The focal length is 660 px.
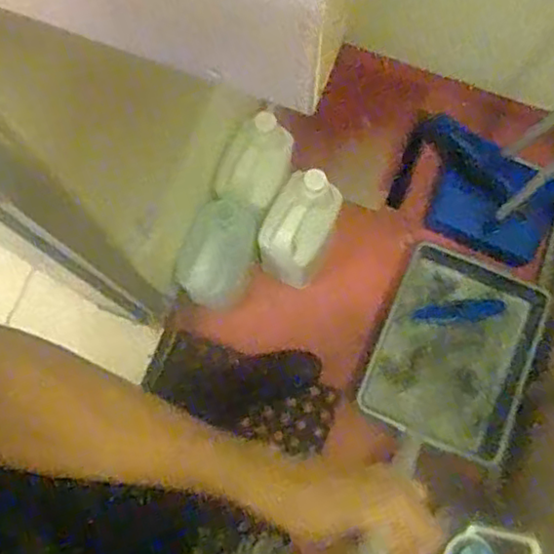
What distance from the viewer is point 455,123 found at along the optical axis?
61.85 inches

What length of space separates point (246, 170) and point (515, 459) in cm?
79.0

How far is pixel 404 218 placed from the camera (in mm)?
1613

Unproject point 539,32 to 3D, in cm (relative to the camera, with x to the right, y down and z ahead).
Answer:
(55.9, -51.9, 136.1)

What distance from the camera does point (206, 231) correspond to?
1306 millimetres

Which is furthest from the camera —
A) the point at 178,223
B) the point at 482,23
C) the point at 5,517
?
the point at 482,23

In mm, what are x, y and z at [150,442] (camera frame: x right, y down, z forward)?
(-93, 121, 503)

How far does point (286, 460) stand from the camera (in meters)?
1.461

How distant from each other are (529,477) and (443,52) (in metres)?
0.956

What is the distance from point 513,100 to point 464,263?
0.399 meters

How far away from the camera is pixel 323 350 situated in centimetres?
155.8

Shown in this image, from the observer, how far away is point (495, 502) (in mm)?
1317

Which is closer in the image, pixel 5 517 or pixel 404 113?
pixel 5 517

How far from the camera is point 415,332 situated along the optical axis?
5.024 ft

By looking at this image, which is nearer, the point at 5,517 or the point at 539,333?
the point at 5,517

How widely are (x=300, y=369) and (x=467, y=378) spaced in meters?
0.374

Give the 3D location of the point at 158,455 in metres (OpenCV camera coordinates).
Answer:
(-0.087, 0.131, 0.504)

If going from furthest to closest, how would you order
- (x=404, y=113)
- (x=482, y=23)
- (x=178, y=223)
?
(x=404, y=113) → (x=482, y=23) → (x=178, y=223)

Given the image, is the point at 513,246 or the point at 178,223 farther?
the point at 513,246

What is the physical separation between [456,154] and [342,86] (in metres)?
0.342

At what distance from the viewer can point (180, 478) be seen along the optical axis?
1.658 ft

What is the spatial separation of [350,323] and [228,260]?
1.206 feet

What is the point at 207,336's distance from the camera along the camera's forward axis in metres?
1.564
